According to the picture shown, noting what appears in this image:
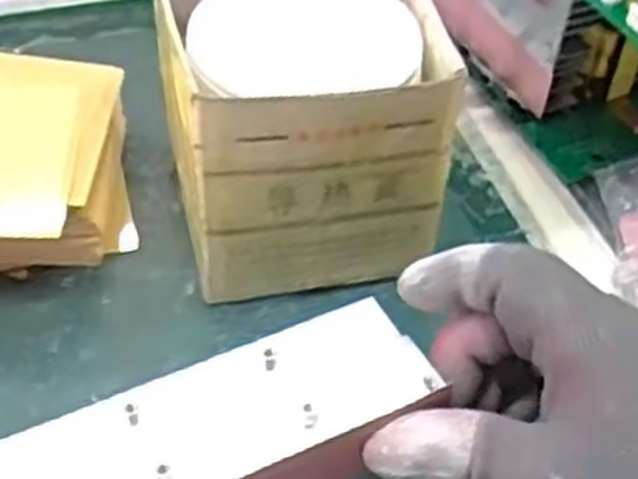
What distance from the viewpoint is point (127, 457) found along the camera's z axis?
0.284 metres

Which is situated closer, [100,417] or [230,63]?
[100,417]

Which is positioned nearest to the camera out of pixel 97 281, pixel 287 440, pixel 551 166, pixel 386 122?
pixel 287 440

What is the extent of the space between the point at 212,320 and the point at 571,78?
0.235m

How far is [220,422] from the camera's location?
0.293 meters

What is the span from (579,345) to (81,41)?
14.84 inches

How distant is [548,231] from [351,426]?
0.211 m

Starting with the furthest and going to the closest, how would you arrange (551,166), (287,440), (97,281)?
(551,166) → (97,281) → (287,440)

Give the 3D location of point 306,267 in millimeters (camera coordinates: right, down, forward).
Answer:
(-5, 12, 425)

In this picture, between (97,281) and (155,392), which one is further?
(97,281)

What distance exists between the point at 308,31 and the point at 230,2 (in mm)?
35

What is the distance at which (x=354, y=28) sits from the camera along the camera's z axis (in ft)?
1.336

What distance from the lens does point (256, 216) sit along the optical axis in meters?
0.397

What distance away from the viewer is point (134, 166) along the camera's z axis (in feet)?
1.613

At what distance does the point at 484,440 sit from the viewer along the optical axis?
0.936 ft

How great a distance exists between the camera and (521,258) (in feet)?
0.950

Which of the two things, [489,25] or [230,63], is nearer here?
[230,63]

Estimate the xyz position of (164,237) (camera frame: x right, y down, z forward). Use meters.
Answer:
(-0.072, -0.001, 0.456)

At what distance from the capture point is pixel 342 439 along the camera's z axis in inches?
11.72

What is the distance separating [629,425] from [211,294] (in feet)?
0.687

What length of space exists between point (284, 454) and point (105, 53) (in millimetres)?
328

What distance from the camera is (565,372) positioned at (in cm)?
27.8

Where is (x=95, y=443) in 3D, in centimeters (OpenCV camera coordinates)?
(-6.6, 6.0, 28.7)
